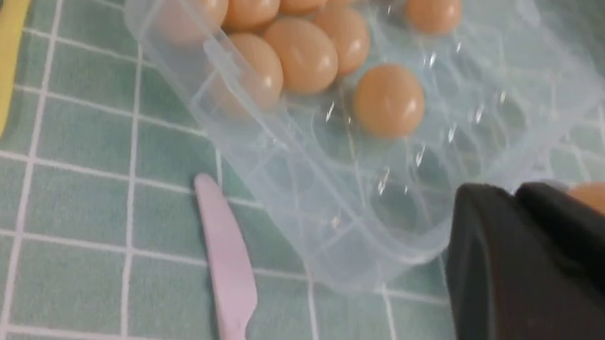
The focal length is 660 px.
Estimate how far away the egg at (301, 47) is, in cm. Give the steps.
Real span ~ 4.5 cm
Endpoints: (289, 18), (319, 90)
Span in pixels = sqrt((319 - 289)**2 + (90 - 18)**2) = 78 px
Depth = focal length * real span / span in pixels = 660 * 4.5 / 78 = 38.1 cm
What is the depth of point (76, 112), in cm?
32.3
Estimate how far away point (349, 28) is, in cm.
38.9
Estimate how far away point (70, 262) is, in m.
0.28
